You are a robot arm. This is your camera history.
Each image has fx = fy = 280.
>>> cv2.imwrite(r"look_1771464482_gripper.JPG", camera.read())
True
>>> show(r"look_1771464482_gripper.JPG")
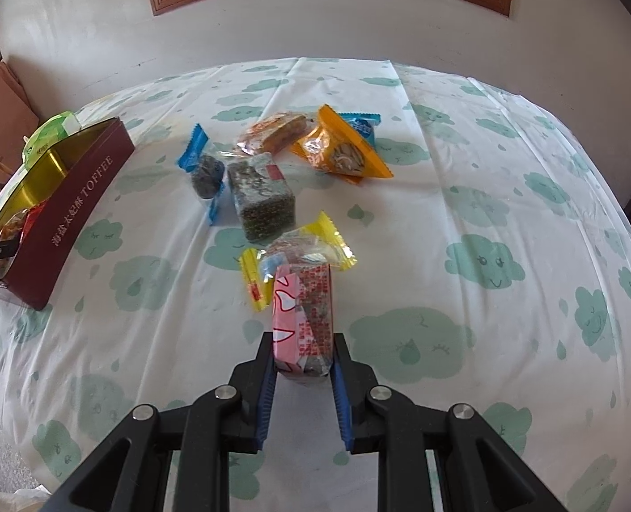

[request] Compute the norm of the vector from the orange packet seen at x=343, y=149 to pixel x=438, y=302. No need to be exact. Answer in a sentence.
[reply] It's about 12 cm.
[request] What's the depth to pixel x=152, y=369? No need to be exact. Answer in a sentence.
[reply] It's roughly 13 cm from the lens.
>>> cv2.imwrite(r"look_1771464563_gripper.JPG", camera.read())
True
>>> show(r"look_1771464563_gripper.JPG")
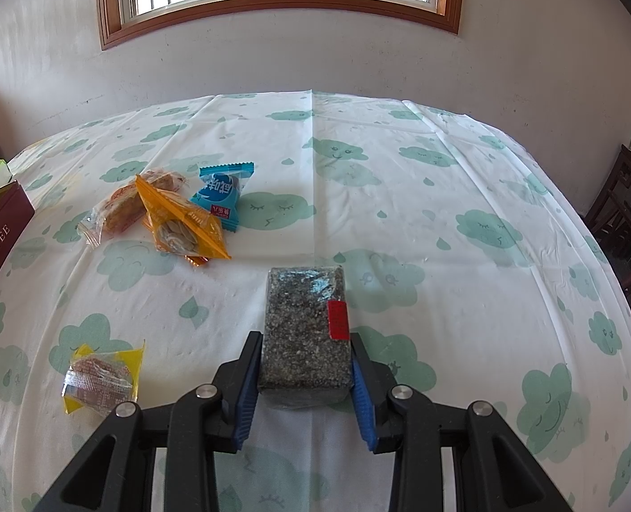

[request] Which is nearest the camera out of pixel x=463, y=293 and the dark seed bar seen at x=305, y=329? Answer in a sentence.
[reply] That would be the dark seed bar seen at x=305, y=329.
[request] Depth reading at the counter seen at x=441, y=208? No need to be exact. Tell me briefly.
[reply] Approximately 21 cm.
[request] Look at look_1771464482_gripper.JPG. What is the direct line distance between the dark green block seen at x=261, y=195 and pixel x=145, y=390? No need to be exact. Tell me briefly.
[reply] Just about 14 cm.
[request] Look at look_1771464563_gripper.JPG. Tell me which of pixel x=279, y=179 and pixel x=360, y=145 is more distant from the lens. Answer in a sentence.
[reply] Pixel x=360, y=145 is more distant.
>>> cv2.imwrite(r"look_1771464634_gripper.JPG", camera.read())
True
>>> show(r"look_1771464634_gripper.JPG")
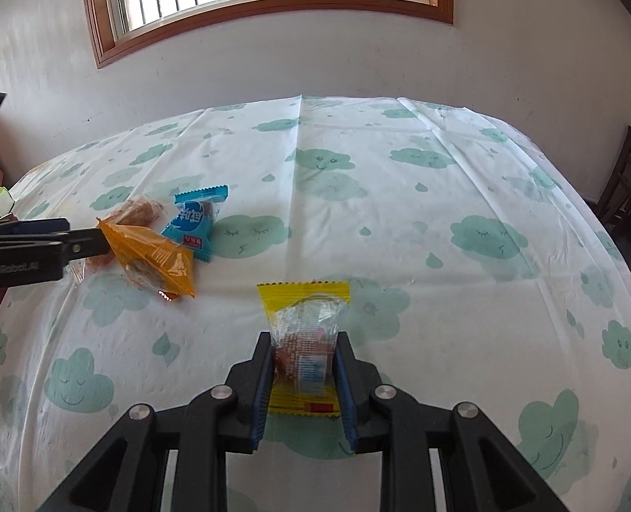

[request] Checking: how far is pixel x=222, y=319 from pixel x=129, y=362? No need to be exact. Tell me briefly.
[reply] roughly 6 cm
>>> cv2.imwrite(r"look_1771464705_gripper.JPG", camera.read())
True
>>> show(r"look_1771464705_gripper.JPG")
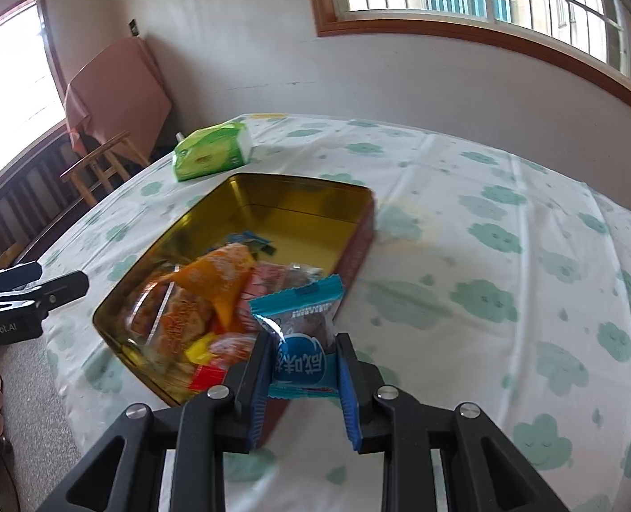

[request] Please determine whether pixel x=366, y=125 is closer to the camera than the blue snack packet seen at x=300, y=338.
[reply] No
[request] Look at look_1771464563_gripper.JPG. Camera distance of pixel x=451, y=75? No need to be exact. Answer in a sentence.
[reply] The depth is 87 cm.
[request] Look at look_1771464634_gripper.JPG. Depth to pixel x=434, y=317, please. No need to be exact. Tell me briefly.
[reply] Close to 14 cm.
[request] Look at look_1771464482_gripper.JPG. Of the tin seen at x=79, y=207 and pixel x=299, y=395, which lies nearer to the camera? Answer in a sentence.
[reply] Pixel x=299, y=395 is nearer the lens.
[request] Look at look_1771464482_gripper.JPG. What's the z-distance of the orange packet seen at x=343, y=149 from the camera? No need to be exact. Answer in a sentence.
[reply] It's about 18 cm away.
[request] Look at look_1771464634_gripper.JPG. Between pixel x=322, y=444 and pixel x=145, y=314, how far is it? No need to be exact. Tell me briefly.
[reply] About 13 cm.
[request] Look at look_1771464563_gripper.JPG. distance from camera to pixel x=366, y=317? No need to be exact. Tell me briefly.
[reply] Estimated at 14 cm.
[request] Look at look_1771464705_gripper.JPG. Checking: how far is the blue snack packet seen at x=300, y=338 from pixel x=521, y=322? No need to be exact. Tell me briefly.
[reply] About 20 cm.
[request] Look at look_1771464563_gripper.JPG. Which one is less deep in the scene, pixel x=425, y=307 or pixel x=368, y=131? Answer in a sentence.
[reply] It's pixel x=425, y=307.
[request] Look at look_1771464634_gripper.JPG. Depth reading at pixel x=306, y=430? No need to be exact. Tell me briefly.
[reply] Close to 10 cm.
